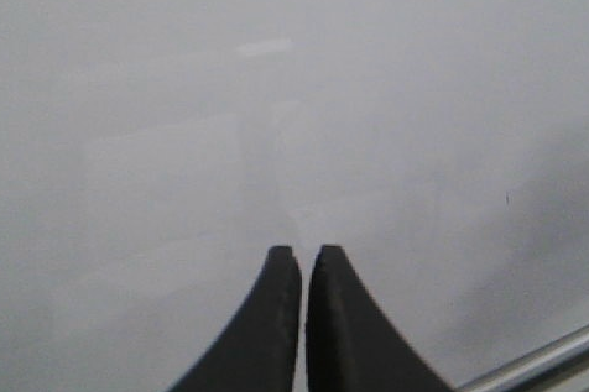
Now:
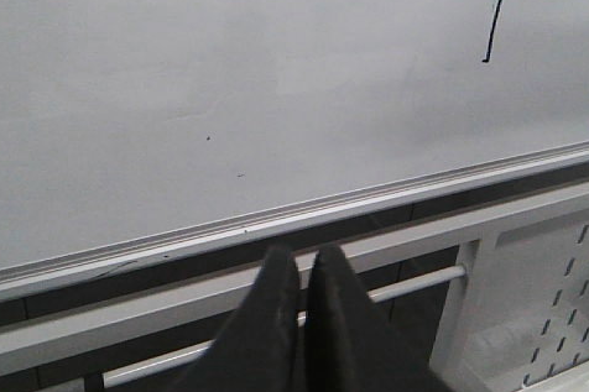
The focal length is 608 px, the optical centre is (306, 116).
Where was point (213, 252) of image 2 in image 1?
out of view
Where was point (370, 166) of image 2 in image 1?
hidden
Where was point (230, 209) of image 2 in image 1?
out of view
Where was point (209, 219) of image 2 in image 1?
out of view
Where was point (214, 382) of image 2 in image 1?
on the gripper
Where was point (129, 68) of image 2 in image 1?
[115, 368]
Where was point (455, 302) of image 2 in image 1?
out of view
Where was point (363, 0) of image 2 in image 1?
[359, 229]
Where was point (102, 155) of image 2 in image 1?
out of view
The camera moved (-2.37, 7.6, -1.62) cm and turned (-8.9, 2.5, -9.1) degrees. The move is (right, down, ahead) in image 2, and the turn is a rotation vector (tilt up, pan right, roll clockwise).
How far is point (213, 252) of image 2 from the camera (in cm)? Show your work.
Same point in image 1: out of view, so can't triangulate
Depth ≈ 38.0 cm
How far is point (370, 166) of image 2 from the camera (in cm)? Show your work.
Same point in image 1: hidden, so can't triangulate
Depth ≈ 40.3 cm
